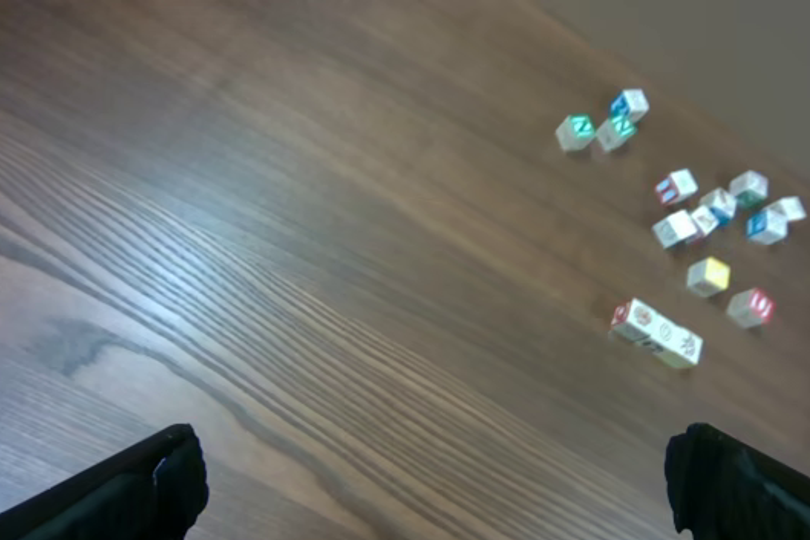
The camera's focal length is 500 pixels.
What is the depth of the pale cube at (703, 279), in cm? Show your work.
Physical size ≈ 4.7 cm
Opposite edges: (688, 288), (727, 268)
Size in the image = sqrt((727 - 688)^2 + (288 - 268)^2) = 44 px
Depth = focal length * physical size / size in the image = 500 * 4.7 / 44 = 53.4 cm
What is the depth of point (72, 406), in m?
0.368
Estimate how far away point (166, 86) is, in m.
0.474
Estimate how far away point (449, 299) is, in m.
0.483
